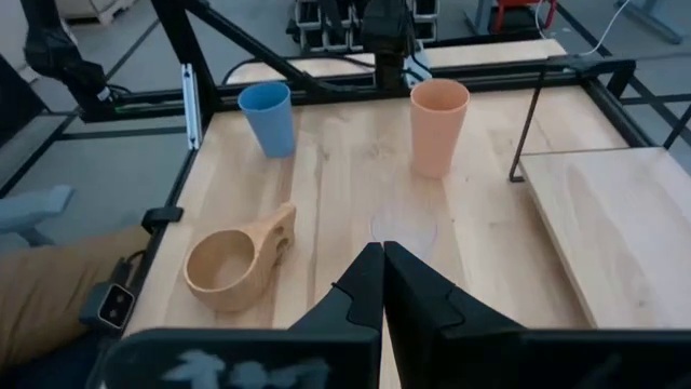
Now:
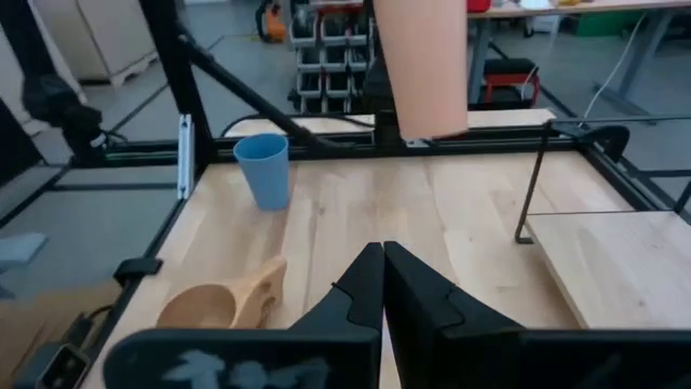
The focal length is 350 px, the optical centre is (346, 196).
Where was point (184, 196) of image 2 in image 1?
[194, 146]
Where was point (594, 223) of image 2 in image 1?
[584, 161]
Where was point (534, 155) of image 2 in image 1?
[532, 93]
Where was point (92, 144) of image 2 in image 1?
[98, 97]
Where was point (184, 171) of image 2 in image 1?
[191, 122]
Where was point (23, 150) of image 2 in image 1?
[25, 101]
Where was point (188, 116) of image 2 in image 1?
[189, 65]
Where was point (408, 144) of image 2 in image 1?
[409, 84]
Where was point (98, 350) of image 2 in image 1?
[140, 288]
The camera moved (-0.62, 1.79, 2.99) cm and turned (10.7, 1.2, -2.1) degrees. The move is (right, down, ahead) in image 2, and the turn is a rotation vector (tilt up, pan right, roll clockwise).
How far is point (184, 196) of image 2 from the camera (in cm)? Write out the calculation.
Same point in image 1: (194, 146)
Lens distortion: small
Without the rotation = (194, 146) rotated by (-10.7, -1.2, 2.1) degrees = (188, 206)
Disparity in y = 206 - 196 = 10 px
Pixels from centre = 206 - 196 = 10 px
Depth = (focal length * move down - pixels from centre * move ahead) / disparity = (350 * 1.79 - 10 * 2.99) / 10 = (626.5 - 29.9) / 10 = 596.6 / 10 = 59.7 cm
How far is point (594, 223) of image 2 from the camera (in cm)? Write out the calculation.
Same point in image 1: (584, 161)
Lens distortion: small
Without the rotation = (584, 161) rotated by (-10.7, -1.2, 2.1) degrees = (574, 235)
Disparity in x = 574 - 594 = -20 px
Pixels from centre = 574 - 346 = 228 px
Depth = (focal length * move right - pixels from centre * move ahead) / disparity = (350 * (-0.62) - 228 * 2.99) / (-20) = (-217 - 681.72) / (-20) = -898.72 / (-20) = 44.9 cm
